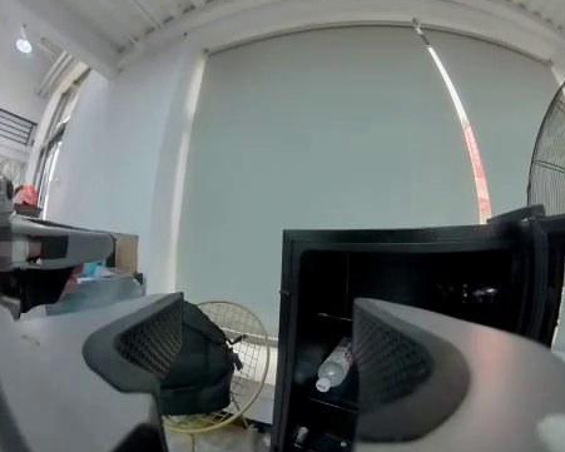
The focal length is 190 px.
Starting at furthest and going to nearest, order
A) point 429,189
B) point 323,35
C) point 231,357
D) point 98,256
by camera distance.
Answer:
point 323,35 → point 429,189 → point 231,357 → point 98,256

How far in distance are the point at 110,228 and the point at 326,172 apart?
56.69 inches

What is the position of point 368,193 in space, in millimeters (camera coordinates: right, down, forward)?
(439, -158, 911)

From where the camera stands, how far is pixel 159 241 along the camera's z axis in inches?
39.31

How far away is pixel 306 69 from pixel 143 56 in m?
1.60

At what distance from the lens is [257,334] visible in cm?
96.9

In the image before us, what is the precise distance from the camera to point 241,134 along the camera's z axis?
107.6 centimetres

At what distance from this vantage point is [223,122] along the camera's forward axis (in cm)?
111.1

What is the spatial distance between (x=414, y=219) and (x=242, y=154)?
100.8 centimetres

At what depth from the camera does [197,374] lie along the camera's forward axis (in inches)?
19.92

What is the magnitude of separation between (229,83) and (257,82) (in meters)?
0.23

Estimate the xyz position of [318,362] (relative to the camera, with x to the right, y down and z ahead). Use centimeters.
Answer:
(9.3, 33.8, 42.0)

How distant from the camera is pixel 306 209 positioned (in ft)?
3.19

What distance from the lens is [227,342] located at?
69.5cm

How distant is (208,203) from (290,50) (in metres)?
1.24

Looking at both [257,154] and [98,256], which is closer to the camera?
[98,256]

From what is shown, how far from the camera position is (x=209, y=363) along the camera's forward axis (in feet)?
1.79

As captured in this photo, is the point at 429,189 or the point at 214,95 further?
the point at 214,95

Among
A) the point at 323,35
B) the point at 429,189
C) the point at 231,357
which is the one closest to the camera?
the point at 231,357

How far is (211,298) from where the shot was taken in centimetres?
105.9

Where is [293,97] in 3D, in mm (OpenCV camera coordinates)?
(81, -791, 1014)

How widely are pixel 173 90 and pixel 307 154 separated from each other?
3.354 feet
